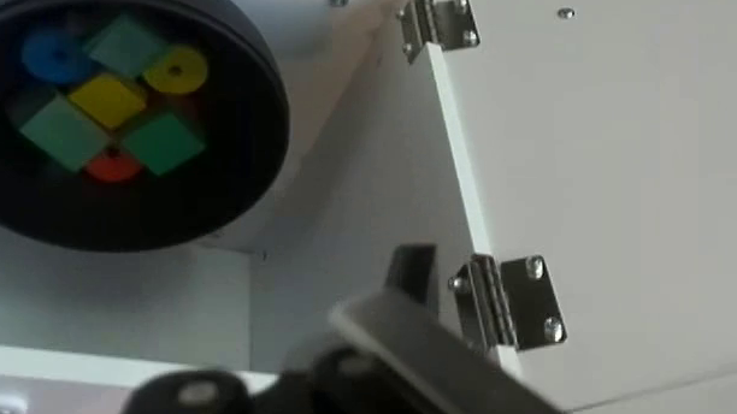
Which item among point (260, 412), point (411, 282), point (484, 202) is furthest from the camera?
point (484, 202)

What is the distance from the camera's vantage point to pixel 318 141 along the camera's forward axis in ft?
1.93

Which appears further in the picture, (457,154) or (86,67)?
(86,67)

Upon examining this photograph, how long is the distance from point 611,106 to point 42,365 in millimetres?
277

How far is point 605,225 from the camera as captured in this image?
14.76 inches

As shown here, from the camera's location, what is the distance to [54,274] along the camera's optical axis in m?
0.60

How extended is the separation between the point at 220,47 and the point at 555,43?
0.18m

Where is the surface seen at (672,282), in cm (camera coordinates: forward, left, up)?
(35.0, -12.4, -3.1)

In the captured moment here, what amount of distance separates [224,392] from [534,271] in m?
0.27

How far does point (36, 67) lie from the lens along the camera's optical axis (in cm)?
49.0

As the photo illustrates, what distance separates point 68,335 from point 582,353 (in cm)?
35.9

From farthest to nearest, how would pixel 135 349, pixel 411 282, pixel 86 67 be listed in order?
pixel 135 349 → pixel 86 67 → pixel 411 282

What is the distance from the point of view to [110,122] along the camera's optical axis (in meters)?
0.51

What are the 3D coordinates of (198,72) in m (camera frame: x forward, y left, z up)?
(0.508, 0.093, 0.075)

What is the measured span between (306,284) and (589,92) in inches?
8.44

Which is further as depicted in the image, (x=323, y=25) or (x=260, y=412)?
(x=323, y=25)

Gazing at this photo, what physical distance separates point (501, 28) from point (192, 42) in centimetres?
16.6

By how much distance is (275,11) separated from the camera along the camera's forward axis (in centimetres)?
51.7

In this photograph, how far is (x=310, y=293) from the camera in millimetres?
541

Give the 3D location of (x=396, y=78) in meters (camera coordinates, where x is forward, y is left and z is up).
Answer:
(0.492, -0.016, 0.072)

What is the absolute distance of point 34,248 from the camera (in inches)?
23.78

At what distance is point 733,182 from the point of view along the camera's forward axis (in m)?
0.38

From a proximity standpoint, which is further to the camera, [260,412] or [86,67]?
[86,67]
